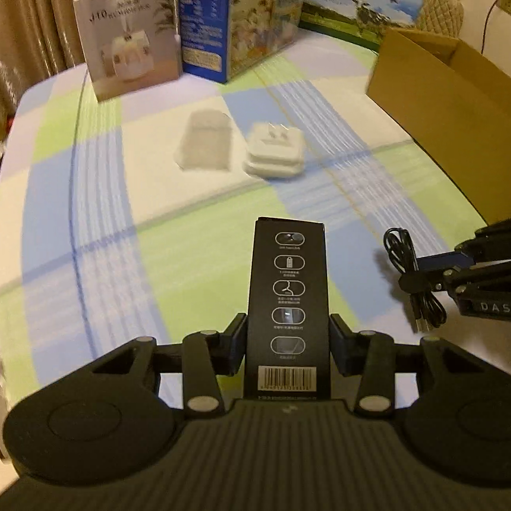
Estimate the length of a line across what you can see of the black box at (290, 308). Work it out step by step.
Actual size ≈ 3.6 cm
Edges: (248, 308), (328, 308)
Apparent size = 328 − 248 = 80 px
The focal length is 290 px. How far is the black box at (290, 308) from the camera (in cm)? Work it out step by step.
Depth = focal length × actual size ÷ apparent size = 290 × 3.6 ÷ 80 = 13.1 cm
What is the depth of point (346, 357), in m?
0.104
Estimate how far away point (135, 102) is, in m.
0.343
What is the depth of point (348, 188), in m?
0.318
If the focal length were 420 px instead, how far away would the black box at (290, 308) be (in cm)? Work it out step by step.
Depth = focal length × actual size ÷ apparent size = 420 × 3.6 ÷ 80 = 18.9 cm
